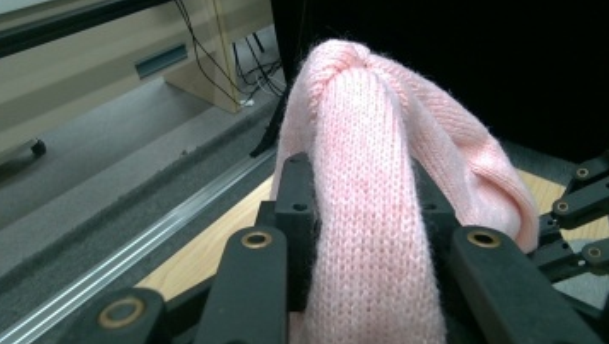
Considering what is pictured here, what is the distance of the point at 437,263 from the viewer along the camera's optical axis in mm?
81

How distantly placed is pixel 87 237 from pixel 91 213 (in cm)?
10.8

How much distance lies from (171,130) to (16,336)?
90.5 centimetres

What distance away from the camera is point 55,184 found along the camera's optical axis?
1414mm

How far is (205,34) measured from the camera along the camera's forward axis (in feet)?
4.755

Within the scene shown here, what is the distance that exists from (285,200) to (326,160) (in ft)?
0.045

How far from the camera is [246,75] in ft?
6.385

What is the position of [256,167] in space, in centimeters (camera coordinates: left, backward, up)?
(18.2, -143.3, 1.8)

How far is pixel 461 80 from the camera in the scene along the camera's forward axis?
117.2 centimetres

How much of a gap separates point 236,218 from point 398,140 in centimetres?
42.1

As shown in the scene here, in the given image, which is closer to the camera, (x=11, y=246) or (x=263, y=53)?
(x=11, y=246)

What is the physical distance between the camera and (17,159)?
1.535m

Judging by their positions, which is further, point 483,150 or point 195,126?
point 195,126

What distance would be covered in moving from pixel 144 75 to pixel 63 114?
11.39 inches

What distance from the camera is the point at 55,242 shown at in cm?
121.8

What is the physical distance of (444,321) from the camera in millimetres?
73

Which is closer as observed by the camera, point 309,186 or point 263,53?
point 309,186

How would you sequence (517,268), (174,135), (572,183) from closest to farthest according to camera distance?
(517,268), (572,183), (174,135)

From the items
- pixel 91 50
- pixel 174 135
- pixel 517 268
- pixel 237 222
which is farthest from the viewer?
pixel 174 135

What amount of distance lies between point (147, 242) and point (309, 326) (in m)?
1.241

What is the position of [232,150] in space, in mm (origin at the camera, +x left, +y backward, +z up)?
(291, -1517, 89)

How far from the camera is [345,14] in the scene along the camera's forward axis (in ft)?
4.256

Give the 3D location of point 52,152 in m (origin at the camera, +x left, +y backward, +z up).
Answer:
(1.055, -1.555, 0.083)
